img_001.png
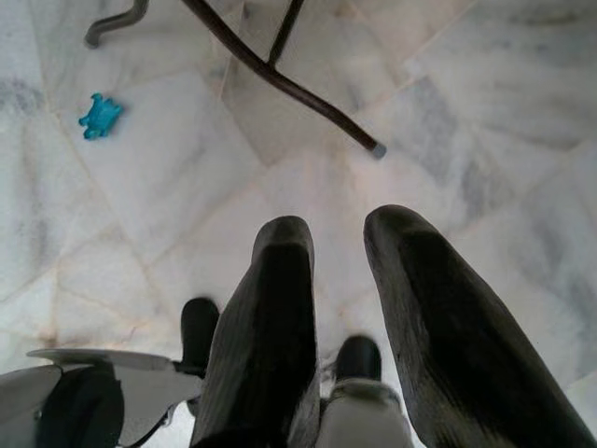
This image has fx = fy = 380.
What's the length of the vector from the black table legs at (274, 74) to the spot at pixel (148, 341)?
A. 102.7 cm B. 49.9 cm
B
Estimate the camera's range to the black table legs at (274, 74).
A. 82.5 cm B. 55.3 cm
B
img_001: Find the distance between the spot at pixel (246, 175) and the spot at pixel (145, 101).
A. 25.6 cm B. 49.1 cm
A
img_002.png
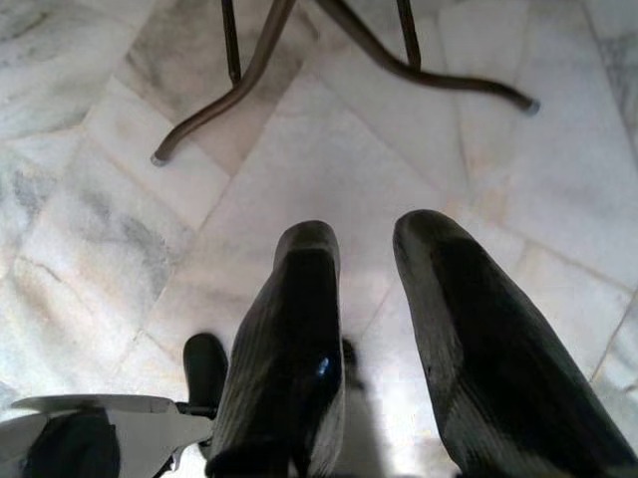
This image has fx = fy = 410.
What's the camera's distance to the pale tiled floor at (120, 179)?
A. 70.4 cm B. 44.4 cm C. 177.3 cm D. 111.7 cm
A
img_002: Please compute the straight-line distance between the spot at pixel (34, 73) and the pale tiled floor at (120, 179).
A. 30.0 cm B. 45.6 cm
A
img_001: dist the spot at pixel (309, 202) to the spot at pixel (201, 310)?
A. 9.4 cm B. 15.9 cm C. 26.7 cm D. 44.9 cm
C
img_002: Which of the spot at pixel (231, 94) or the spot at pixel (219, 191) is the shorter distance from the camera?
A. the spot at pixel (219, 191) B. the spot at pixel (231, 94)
B
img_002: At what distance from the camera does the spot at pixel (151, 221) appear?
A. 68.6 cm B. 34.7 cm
A
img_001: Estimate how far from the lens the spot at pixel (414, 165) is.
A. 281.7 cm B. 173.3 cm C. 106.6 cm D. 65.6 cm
D
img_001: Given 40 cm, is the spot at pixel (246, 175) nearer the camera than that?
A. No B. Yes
A
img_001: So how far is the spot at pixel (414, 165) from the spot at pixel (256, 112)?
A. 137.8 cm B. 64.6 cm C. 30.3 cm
C
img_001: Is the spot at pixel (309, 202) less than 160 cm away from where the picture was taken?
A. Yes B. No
A
